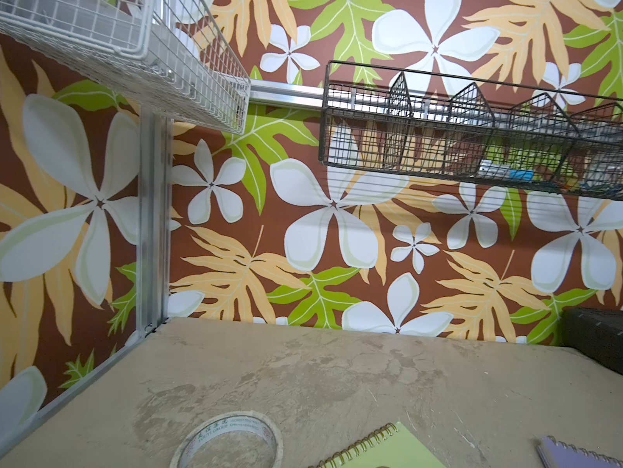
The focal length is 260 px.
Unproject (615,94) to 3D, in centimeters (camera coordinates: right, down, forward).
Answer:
(55.8, -23.9, 42.8)

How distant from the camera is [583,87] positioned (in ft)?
1.419

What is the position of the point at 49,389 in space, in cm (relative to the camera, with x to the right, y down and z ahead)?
(-30.6, 17.1, 33.6)

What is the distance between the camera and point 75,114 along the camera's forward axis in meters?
0.340

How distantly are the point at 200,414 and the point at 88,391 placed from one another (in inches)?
5.70

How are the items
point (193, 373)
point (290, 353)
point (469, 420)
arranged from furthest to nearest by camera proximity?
1. point (290, 353)
2. point (193, 373)
3. point (469, 420)

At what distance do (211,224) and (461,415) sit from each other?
19.00 inches

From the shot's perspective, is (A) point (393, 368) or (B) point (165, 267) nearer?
(A) point (393, 368)

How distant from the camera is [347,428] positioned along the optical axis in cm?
29.2

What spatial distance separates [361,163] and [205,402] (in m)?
0.398

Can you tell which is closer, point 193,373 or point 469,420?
point 469,420

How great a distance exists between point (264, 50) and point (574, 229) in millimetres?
660

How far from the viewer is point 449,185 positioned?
470 mm

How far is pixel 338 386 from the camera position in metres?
0.354

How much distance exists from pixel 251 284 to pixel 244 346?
0.405 ft

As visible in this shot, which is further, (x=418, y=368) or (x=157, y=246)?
(x=157, y=246)

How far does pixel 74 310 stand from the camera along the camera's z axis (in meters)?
0.363

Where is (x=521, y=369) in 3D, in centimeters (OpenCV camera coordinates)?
(33.8, 20.4, 39.2)

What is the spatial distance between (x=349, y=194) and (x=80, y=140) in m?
0.388

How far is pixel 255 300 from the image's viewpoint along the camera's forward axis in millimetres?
532

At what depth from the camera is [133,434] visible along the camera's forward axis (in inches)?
11.21

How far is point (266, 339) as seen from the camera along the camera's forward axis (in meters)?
0.453

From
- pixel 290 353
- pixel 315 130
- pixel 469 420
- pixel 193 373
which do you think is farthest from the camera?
pixel 315 130
